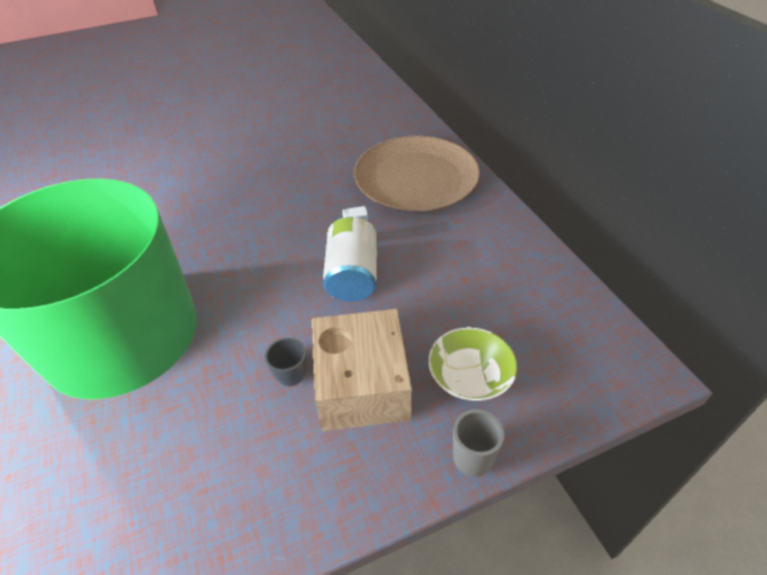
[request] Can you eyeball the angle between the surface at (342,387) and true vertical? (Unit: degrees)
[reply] 90
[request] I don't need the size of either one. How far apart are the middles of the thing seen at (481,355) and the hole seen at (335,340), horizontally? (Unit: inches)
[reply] 7
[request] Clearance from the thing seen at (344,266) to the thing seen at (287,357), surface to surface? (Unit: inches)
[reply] 4
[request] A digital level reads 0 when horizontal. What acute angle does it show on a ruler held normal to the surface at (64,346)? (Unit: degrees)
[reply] 2
